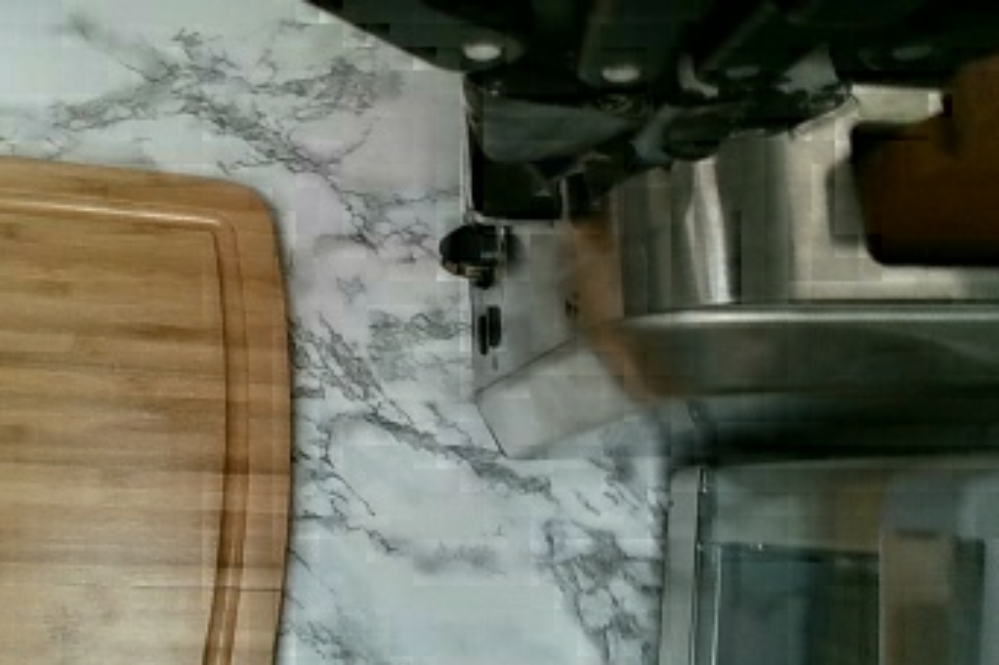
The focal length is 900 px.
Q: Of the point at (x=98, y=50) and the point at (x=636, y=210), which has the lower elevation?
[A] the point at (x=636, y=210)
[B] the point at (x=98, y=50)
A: B
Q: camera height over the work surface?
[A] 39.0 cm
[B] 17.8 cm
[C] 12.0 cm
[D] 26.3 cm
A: A
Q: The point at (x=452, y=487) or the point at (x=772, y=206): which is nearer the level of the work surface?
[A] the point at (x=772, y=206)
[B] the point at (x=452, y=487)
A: B
